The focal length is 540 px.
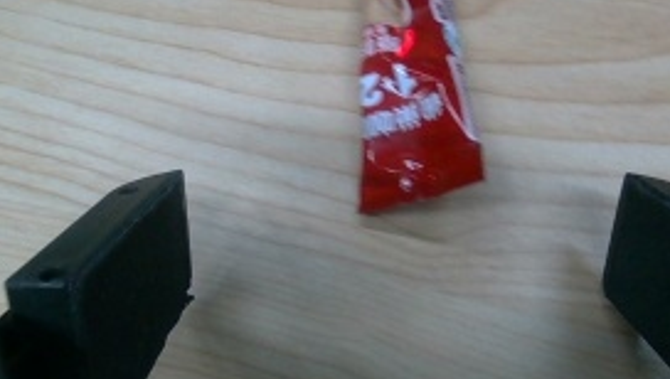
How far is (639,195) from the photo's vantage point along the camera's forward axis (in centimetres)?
8.0

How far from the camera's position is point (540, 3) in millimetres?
136

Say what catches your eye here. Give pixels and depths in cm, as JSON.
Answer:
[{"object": "packet", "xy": [415, 94], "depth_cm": 11.0}]

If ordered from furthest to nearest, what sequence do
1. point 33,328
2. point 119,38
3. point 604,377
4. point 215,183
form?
1. point 119,38
2. point 215,183
3. point 604,377
4. point 33,328

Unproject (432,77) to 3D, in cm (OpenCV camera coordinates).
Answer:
(2.0, -2.3, 11.1)

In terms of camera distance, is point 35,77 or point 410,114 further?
point 35,77

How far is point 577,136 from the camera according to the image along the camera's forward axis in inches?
4.60

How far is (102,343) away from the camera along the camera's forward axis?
6.6 centimetres

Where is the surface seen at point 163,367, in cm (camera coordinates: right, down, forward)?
(-3.2, 3.3, 10.0)

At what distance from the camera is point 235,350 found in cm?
10.0

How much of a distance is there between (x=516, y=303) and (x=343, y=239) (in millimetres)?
35

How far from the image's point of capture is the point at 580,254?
0.104m

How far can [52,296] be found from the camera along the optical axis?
0.061 metres

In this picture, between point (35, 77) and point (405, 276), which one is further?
point (35, 77)

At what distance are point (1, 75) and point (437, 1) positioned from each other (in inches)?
4.37

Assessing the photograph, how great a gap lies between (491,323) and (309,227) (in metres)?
0.040

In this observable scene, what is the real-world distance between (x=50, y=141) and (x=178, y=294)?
5.6cm

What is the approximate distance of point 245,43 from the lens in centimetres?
13.6
